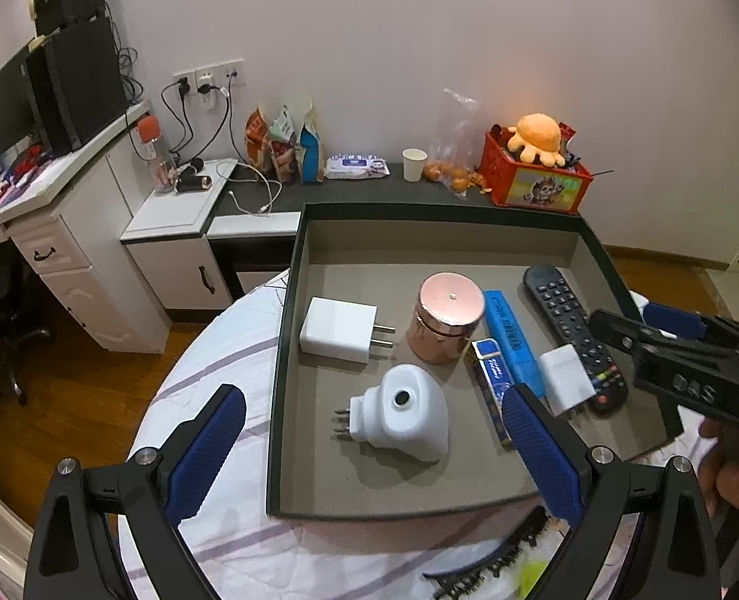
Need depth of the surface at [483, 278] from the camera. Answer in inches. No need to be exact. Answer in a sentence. The surface at [483, 278] lies at roughly 12 inches from the camera.
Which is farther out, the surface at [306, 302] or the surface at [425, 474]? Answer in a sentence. In terms of distance to the camera, between the surface at [306, 302] and the surface at [425, 474] the larger belongs to the surface at [306, 302].
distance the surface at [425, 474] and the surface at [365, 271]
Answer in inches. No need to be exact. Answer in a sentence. Taking depth into account, the surface at [425, 474] and the surface at [365, 271] are 7 inches apart.
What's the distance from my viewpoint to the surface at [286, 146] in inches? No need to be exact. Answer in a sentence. The scene depth at the surface at [286, 146] is 34 inches.
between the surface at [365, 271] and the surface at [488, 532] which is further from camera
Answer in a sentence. Between the surface at [365, 271] and the surface at [488, 532], the more distant from the lens is the surface at [365, 271].
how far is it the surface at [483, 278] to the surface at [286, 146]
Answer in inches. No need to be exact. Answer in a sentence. Taking depth into account, the surface at [483, 278] and the surface at [286, 146] are 31 inches apart.
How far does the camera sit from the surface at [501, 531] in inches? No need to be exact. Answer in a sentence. As far as I can tell, the surface at [501, 531] is 6 inches from the camera.
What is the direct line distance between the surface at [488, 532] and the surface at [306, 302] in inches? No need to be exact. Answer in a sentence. Taking depth into account, the surface at [488, 532] and the surface at [306, 302] are 9 inches apart.
